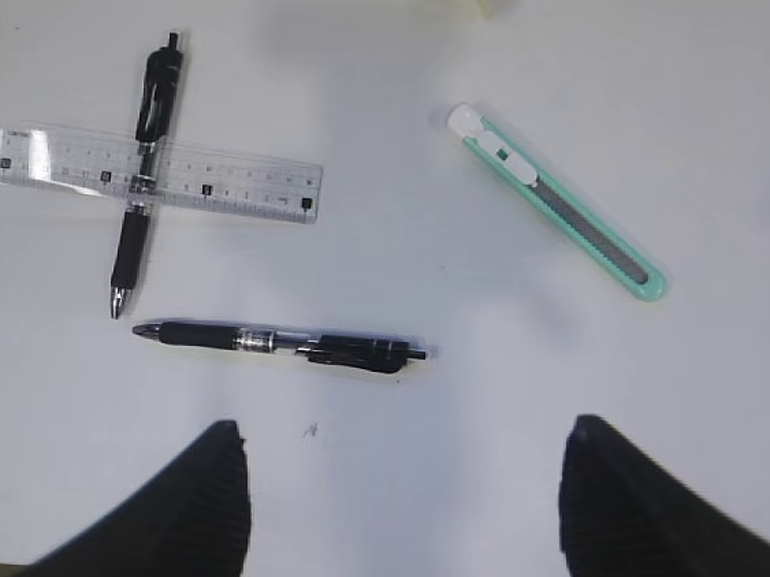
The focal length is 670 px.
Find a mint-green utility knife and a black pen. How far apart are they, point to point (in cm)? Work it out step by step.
Mint-green utility knife: pixel (557, 200), depth ≈ 31.2 cm
Black pen: pixel (279, 345), depth ≈ 32.6 cm
Difference across the image ≈ 14.8 cm
Depth difference = 32.6 − 31.2 = 1.4 cm
Total distance = √(difference across the image² + depth difference²) = √(14.8² + 1.4²) = 14.9 cm
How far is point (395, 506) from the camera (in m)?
0.32
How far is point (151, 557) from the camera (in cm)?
7.8
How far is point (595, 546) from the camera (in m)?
0.10
